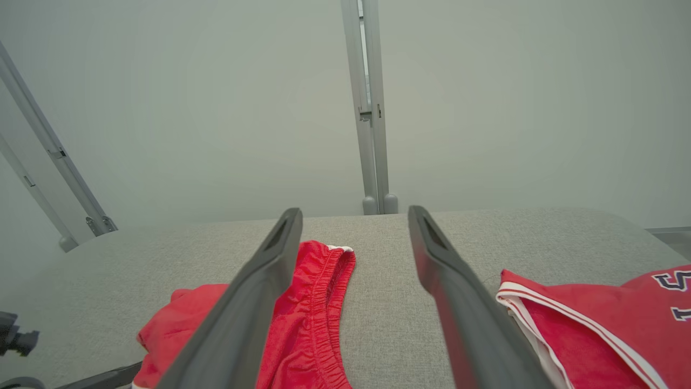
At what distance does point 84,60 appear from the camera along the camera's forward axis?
2.267ft

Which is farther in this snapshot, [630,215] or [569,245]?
[630,215]

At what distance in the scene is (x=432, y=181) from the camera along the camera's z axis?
757mm

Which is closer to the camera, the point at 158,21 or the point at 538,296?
the point at 538,296

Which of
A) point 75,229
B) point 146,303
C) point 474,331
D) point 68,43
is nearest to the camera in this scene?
point 474,331

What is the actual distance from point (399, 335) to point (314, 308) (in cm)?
9.2

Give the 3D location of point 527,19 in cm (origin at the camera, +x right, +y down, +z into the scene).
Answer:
(39.2, -37.5, 55.2)

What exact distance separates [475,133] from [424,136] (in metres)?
0.13

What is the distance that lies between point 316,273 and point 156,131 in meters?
0.74

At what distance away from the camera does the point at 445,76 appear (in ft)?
2.05

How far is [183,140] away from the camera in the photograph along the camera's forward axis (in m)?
0.78

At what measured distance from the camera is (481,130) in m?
0.67

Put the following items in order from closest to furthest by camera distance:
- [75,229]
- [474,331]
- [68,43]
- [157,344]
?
1. [474,331]
2. [157,344]
3. [68,43]
4. [75,229]

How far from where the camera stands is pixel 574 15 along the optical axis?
536 mm

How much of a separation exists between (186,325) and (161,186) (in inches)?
31.27

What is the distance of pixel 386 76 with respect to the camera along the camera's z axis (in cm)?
64.2

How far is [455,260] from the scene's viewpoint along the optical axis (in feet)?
0.27

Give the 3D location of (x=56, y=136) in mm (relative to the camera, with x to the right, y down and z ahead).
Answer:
(-940, -187, 817)

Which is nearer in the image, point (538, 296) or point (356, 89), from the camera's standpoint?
point (538, 296)

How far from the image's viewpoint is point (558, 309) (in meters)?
0.23

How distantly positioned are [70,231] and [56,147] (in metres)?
0.28

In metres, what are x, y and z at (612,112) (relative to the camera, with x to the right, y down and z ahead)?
(0.645, -0.198, 0.612)

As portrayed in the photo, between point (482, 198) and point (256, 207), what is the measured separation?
0.69 meters
